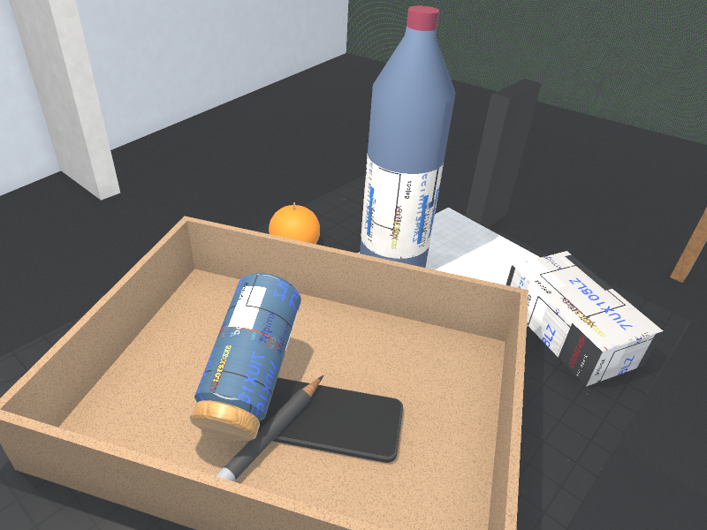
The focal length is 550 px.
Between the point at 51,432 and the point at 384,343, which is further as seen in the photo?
the point at 384,343

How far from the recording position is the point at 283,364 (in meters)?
0.57

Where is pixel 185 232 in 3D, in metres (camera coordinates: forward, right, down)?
(0.646, -0.198, -0.038)

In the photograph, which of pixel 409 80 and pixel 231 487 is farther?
pixel 409 80

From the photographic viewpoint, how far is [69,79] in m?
2.12

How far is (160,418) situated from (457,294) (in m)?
0.32

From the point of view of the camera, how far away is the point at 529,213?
2575mm

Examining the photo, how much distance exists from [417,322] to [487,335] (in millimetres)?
79

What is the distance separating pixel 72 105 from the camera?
2.21 m

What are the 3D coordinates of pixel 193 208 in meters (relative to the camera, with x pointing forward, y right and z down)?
(2.444, -0.713, -0.249)

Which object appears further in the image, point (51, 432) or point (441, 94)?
point (441, 94)

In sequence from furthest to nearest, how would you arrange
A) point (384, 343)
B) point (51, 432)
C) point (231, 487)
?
point (384, 343) > point (51, 432) > point (231, 487)

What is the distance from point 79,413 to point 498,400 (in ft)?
1.32

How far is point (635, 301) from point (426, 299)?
28.4cm

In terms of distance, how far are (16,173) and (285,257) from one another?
2.36 meters

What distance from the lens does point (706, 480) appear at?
1507 mm

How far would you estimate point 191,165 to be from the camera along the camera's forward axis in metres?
2.76

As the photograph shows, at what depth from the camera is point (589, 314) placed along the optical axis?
1.910 ft

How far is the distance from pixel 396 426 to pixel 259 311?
16.5 centimetres

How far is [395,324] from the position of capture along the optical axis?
0.63 metres

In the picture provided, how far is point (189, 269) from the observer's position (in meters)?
0.68

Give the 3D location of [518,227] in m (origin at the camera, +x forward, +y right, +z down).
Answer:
(2.473, 0.741, -0.169)

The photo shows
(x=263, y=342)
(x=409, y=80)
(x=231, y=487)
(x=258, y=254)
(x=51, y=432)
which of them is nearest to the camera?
(x=231, y=487)
